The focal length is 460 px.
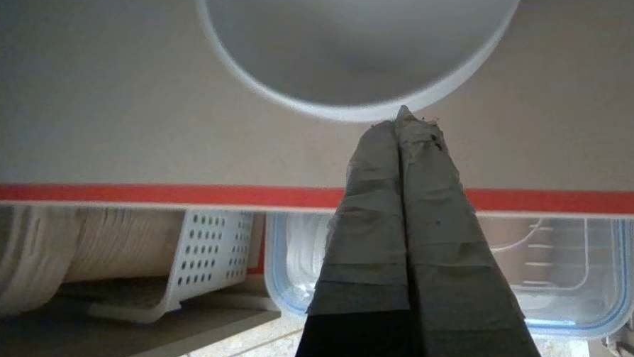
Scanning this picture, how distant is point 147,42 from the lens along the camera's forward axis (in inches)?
9.64

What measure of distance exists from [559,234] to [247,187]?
0.28 m

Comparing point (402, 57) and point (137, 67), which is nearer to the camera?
point (402, 57)

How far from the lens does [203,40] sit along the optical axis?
0.23 metres

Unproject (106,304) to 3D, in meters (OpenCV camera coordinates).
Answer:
(-0.216, 0.128, 0.495)

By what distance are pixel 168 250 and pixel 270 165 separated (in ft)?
1.02

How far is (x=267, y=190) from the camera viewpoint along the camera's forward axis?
214mm

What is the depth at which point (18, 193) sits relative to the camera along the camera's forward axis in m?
0.26

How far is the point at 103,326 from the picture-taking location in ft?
1.53

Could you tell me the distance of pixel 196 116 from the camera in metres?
0.23

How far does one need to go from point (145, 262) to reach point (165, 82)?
0.28m

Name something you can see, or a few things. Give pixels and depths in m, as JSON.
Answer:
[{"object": "white perforated basket", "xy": [203, 255], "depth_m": 0.523}, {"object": "dish", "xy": [358, 7], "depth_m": 0.197}]

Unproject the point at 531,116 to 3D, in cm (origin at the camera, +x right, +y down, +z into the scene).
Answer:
(9.0, -2.6, 18.2)

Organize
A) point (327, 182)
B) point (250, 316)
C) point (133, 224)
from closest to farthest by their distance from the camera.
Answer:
point (327, 182), point (133, 224), point (250, 316)

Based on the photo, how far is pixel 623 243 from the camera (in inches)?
13.02

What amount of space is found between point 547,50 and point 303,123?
11.2 cm

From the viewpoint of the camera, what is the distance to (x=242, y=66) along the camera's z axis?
0.16 metres

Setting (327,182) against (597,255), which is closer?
(327,182)
